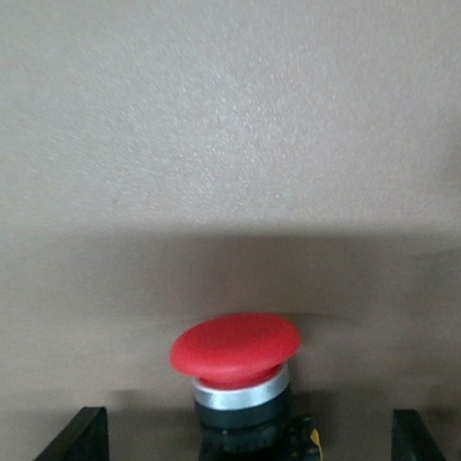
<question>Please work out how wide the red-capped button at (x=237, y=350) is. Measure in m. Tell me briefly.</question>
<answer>Measured across, the red-capped button at (x=237, y=350) comes to 0.037 metres.</answer>
